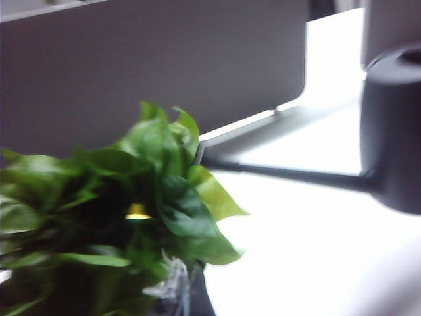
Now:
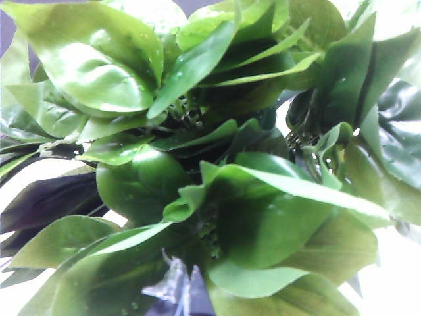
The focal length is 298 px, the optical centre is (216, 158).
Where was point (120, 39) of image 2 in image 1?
[21, 187]
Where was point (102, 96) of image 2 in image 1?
[6, 224]
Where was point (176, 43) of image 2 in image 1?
[56, 185]
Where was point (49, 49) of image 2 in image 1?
out of view
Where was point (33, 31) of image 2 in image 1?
out of view
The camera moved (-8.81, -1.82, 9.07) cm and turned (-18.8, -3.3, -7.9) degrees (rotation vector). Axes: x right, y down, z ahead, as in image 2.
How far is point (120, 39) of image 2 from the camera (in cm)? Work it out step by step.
In image 1: (21, 187)
Lens distortion: small
Corrected for the turn = (21, 187) rotated by (18.8, 3.3, 7.9) degrees = (43, 62)
Shift in x = 43 - 120 = -77 px
Pixels from centre = 43 - 216 = -173 px
Depth = (focal length * move right - pixels from centre * move ahead) / shift = (298 * (-8.81) - (-173) * 9.07) / (-77) = (-2625.38 - (-1569.11)) / (-77) = -1056.27 / (-77) = 13.7 cm
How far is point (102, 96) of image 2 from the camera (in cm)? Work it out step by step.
In image 1: (6, 224)
Lens distortion: small
Corrected for the turn = (6, 224) rotated by (18.8, 3.3, 7.9) degrees = (31, 98)
Shift in x = 31 - 102 = -71 px
Pixels from centre = 31 - 216 = -185 px
Depth = (focal length * move right - pixels from centre * move ahead) / shift = (298 * (-8.81) - (-185) * 9.07) / (-71) = (-2625.38 - (-1677.95)) / (-71) = -947.43 / (-71) = 13.3 cm
